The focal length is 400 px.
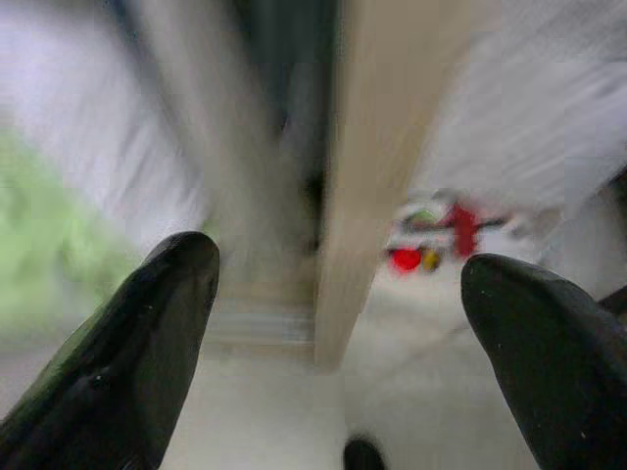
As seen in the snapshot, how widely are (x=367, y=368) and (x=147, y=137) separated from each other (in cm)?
52.7

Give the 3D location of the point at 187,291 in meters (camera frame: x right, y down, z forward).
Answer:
(-0.026, 0.011, 0.080)

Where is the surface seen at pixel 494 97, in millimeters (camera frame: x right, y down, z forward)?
(226, -174, 503)

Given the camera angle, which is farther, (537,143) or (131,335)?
(537,143)

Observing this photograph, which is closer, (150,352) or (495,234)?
(150,352)

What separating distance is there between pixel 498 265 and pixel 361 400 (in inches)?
25.58

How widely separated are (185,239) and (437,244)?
713 millimetres

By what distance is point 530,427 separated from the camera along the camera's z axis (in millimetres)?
76

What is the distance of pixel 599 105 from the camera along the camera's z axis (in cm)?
50.1

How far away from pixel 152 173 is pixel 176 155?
1.17 inches

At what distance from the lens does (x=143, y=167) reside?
0.366 meters

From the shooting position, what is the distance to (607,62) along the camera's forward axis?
44.7 centimetres

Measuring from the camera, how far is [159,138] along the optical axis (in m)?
0.365

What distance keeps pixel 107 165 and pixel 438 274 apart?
601 mm

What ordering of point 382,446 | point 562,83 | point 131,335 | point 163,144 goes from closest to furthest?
1. point 131,335
2. point 163,144
3. point 562,83
4. point 382,446

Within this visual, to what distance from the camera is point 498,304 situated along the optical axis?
8.8 centimetres

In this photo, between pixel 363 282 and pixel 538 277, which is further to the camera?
pixel 363 282

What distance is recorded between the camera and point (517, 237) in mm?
762

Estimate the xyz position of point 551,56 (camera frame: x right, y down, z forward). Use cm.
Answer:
(26.5, -20.0, 44.5)

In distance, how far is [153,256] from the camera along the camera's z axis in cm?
8.6

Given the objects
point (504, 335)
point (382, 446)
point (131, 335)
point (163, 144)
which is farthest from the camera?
point (382, 446)

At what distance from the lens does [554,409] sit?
7.0 centimetres
